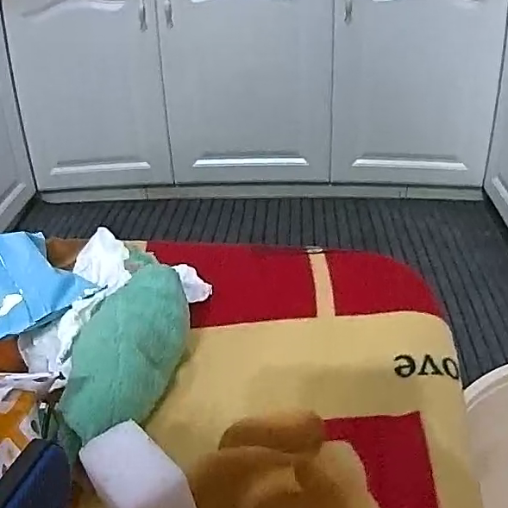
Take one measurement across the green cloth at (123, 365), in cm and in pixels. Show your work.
Real span ≈ 5.5 cm
Opposite edges: (76, 338), (165, 390)
Span in the image = √((165 − 76)² + (390 − 338)²) = 103 px
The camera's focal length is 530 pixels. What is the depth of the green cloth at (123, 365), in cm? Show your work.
Depth = focal length × real span / span in the image = 530 × 5.5 / 103 = 28.3 cm
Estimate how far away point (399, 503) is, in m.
0.243
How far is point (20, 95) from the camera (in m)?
1.339
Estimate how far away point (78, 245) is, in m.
0.426
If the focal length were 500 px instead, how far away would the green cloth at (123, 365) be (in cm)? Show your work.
Depth = focal length × real span / span in the image = 500 × 5.5 / 103 = 26.7 cm
